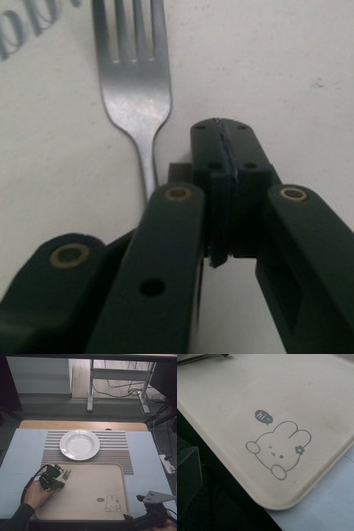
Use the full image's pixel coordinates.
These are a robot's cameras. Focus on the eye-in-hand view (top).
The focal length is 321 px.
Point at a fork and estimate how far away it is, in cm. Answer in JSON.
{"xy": [135, 81], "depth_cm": 11.0}
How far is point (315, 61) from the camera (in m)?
0.125
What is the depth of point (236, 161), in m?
0.086
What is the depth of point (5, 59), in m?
0.102
